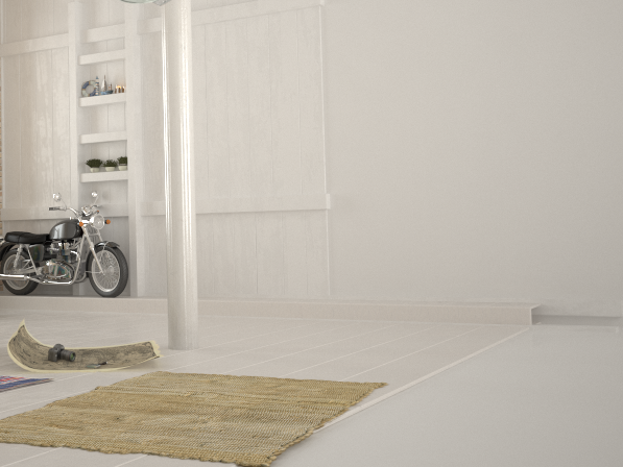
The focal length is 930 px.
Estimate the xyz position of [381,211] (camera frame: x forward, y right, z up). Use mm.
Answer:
(10113, 715, 241)

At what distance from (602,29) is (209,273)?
481 centimetres

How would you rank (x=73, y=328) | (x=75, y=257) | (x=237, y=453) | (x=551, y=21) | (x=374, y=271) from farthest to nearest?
(x=75, y=257)
(x=374, y=271)
(x=551, y=21)
(x=73, y=328)
(x=237, y=453)

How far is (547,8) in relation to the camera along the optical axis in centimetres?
948

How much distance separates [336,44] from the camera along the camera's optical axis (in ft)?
33.7

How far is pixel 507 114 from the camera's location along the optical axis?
31.6ft

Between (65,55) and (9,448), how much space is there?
8.75 m

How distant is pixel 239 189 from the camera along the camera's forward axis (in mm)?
10722

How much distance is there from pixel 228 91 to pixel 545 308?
4129 millimetres

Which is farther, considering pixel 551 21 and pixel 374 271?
pixel 374 271

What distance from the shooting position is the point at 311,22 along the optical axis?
34.0ft

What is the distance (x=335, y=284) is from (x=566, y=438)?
610cm

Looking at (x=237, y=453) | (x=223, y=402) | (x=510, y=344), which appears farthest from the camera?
(x=510, y=344)

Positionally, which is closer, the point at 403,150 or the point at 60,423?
the point at 60,423

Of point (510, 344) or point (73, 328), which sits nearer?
point (510, 344)

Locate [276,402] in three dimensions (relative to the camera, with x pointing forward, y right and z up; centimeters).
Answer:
(489, -19, -87)

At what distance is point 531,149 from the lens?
955cm

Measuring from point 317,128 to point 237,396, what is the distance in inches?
225

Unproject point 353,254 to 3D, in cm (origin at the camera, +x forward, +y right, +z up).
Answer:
(1024, 43, -23)

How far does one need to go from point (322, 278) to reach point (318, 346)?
291cm

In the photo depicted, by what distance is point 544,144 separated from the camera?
9.51 metres

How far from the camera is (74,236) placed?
434 inches

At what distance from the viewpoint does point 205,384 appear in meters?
5.49
